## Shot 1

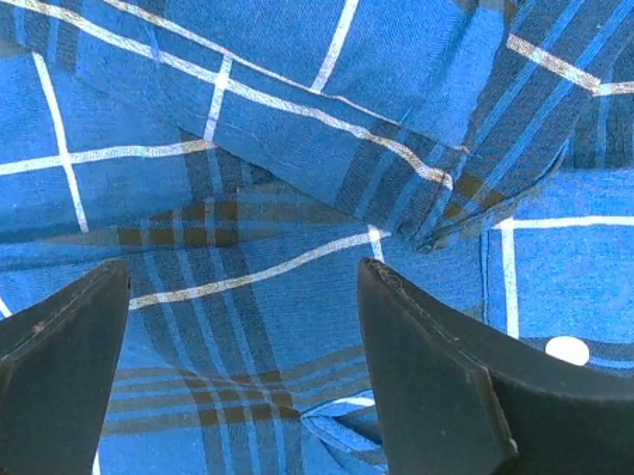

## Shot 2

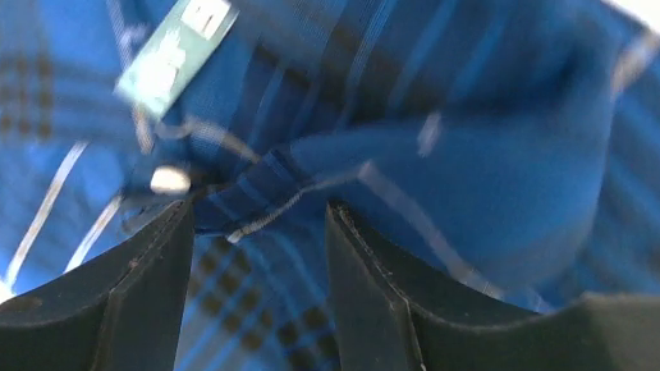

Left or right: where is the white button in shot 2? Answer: Left
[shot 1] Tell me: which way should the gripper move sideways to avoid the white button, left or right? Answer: Left
